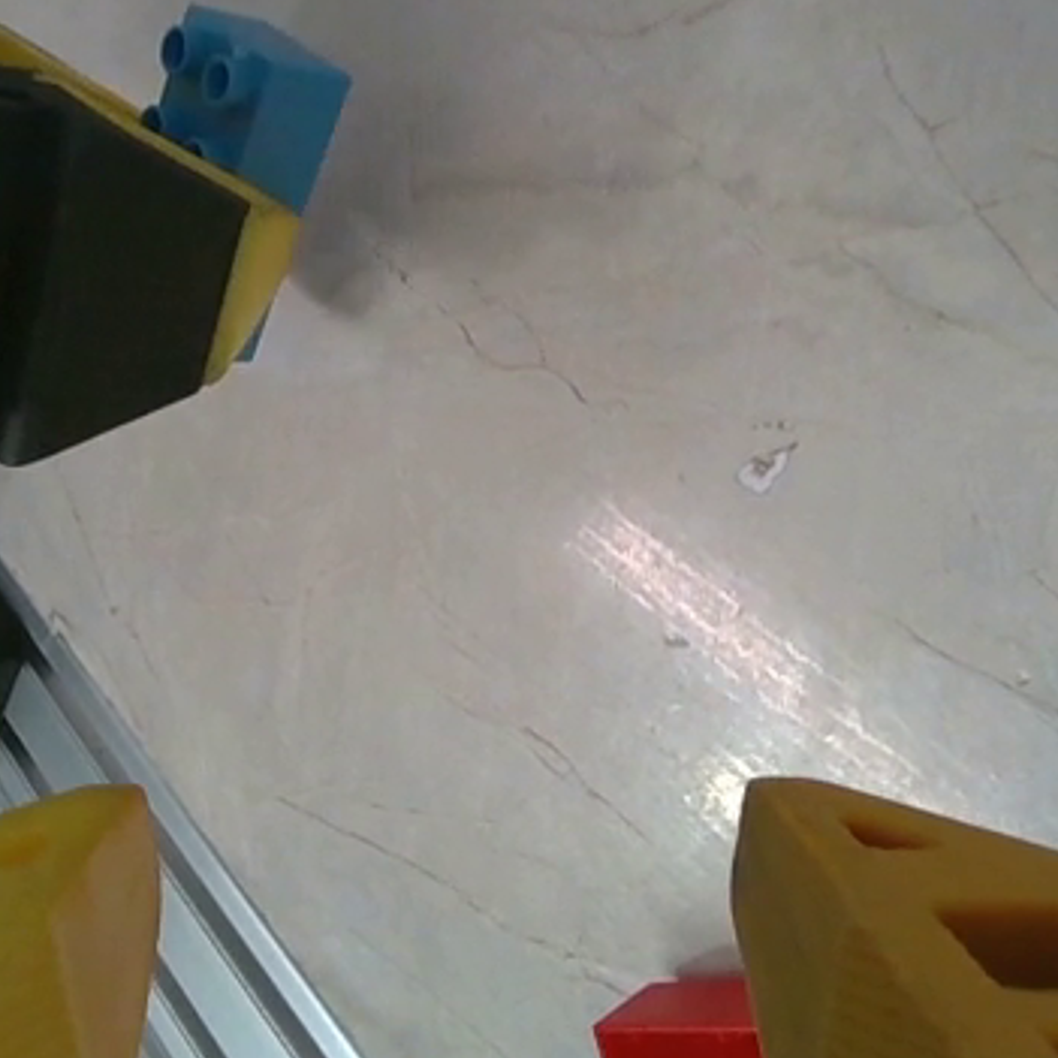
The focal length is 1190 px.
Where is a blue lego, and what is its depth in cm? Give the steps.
Location: (251, 97)
Endpoints: (160, 49), (329, 144)
Size in the image = √((329 - 160)² + (144 - 49)²) = 194 px
Physical size ≈ 3.9 cm
Distance = focal length · physical size / size in the image = 1190 · 3.9 / 194 = 23.9 cm
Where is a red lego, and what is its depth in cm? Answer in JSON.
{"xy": [682, 1044], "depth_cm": 18.5}
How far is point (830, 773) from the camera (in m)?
0.193
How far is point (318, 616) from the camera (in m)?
0.269
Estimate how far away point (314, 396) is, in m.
0.270
